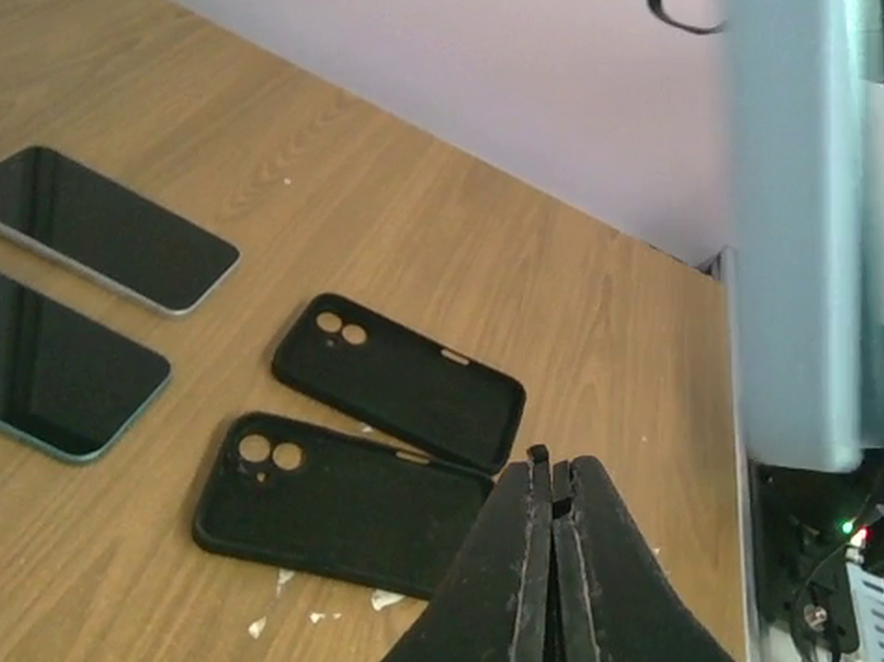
**Estimate the actual length of the black phone case at pixel (397,380). I need it in millimetres.**
Probably 153 millimetres.

